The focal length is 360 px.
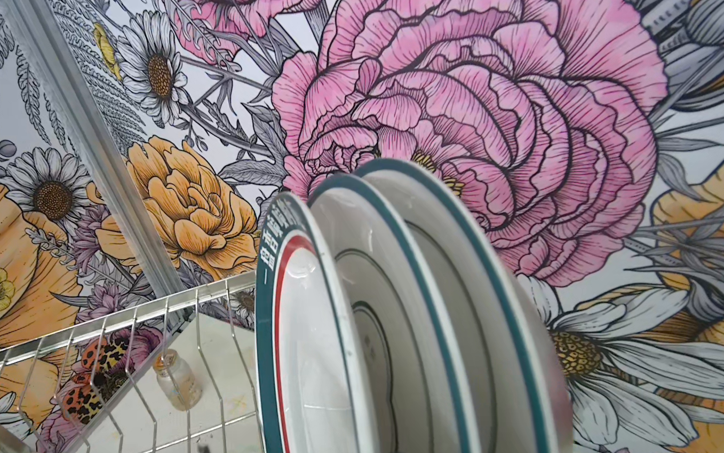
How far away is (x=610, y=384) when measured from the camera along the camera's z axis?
42.3 cm

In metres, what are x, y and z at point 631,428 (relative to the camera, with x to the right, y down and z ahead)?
(0.299, 0.216, 0.445)

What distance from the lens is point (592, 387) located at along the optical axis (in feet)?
1.422

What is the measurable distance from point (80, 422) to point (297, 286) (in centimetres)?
60.6

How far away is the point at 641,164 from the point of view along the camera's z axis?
312 millimetres

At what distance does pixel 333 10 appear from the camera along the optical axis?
0.327 metres

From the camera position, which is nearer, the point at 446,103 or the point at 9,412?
the point at 446,103

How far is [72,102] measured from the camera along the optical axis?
453 millimetres

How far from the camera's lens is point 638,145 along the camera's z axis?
0.307m

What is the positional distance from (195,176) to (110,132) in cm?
15.4

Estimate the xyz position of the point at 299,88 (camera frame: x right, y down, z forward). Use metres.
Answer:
(-0.067, -0.128, 0.373)

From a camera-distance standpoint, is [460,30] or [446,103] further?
[446,103]

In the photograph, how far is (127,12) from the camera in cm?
38.9

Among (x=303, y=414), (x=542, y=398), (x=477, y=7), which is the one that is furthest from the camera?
(x=477, y=7)

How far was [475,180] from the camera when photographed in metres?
0.361

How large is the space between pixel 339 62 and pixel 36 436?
64.2 cm

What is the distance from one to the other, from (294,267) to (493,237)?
10.28 inches

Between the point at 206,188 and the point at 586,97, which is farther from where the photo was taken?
the point at 206,188

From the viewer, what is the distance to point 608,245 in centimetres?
35.0

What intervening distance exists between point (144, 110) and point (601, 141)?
49.7cm

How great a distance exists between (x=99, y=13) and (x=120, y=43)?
0.113 ft

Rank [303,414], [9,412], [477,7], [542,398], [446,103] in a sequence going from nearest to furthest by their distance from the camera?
1. [542,398]
2. [303,414]
3. [477,7]
4. [446,103]
5. [9,412]

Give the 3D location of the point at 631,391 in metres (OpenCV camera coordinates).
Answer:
(0.278, 0.164, 0.418)
